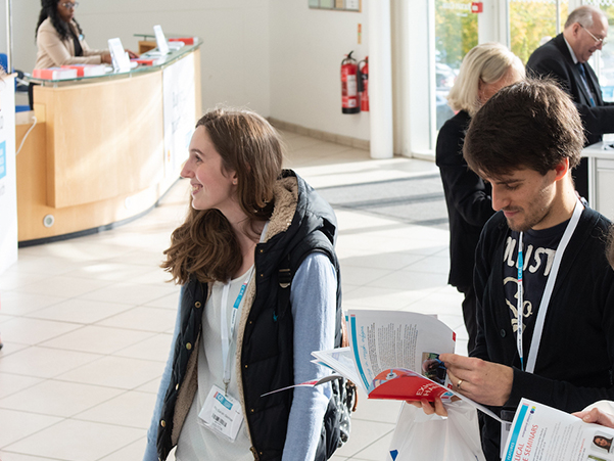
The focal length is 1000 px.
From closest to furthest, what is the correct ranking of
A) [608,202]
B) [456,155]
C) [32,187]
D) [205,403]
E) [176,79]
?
[205,403], [456,155], [608,202], [32,187], [176,79]

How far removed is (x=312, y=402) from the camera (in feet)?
7.00

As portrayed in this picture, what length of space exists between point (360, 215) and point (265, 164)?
22.0 ft

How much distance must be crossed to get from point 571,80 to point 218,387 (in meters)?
3.85

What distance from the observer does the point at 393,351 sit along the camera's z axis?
73.0 inches

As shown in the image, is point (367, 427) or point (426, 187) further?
point (426, 187)

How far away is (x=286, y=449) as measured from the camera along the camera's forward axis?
6.98ft

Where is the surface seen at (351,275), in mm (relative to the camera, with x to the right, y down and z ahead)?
(313, 314, 7054)

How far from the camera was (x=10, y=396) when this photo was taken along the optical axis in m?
4.85

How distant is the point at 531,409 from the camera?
5.22 ft

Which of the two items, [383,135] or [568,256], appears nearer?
[568,256]

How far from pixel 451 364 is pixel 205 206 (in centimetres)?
70

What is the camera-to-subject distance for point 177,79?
9909 mm

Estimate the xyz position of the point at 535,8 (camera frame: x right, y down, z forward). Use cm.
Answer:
(229, -222, 1014)

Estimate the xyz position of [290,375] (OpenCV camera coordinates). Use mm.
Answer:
(-36, 314, 2182)

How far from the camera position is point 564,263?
6.12ft

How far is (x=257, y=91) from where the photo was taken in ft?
46.2

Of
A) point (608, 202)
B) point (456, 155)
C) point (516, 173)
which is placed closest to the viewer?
point (516, 173)

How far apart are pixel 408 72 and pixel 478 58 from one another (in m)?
8.06

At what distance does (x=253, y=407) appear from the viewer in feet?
7.05

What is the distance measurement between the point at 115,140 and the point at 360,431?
4.58 meters

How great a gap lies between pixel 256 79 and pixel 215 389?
12071 mm
